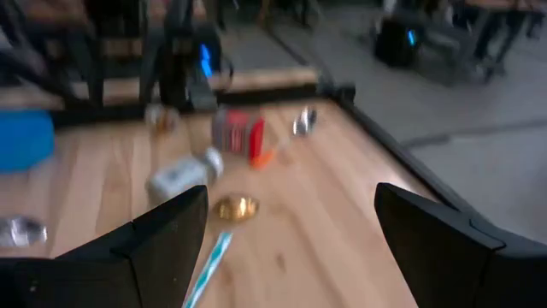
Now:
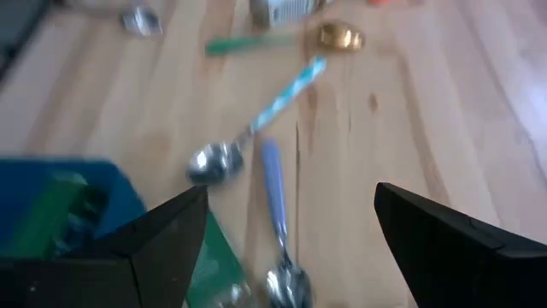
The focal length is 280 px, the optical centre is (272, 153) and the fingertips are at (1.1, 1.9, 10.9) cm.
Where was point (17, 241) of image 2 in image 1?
out of view
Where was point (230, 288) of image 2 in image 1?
out of view
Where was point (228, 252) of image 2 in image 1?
out of view
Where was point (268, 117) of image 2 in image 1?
out of view
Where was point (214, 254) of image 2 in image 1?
out of view
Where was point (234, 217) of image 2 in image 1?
out of view
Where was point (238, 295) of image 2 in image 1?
out of view
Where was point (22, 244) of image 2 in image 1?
out of view
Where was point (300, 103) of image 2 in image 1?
[216, 284]
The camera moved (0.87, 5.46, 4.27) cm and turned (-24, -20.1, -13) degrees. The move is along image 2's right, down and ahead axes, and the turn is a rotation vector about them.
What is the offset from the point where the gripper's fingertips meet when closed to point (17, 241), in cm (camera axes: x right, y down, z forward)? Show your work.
In image 1: out of view, so can't triangulate
Estimated depth ≈ 19.2 cm
Right of the camera ≈ -17.7 cm
Down from the camera ≈ 6.1 cm
From the fingertips = (right, down, depth) − fingertips = (-17.7, 6.1, 19.2) − (1.1, 1.9, 10.9) = (-18.8, 4.2, 8.3) cm
Between the fingers? no
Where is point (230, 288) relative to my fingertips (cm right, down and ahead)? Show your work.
In image 1: out of view, so can't triangulate
Estimated depth ≈ 18.8 cm
Right of the camera = (x − centre x) × depth / focal length = (230 − 272) × 18.8 / 280 = -2.8 cm
Down from the camera = (y − centre y) × depth / focal length = (288 − 153) × 18.8 / 280 = 9.1 cm
From the fingertips = (right, down, depth) − fingertips = (-2.8, 9.1, 18.8) − (1.1, 1.9, 10.9) = (-3.9, 7.2, 7.9) cm
Between the fingers? no
